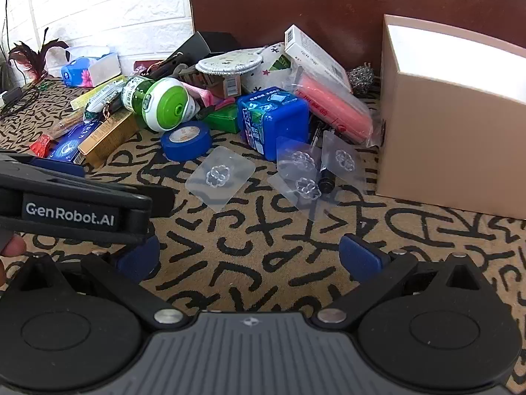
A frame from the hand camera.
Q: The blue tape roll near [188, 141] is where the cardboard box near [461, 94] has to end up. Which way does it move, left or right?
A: Left
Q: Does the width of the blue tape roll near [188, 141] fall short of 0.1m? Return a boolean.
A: True
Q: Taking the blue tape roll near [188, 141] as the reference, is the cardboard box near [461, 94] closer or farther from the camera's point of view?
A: Closer
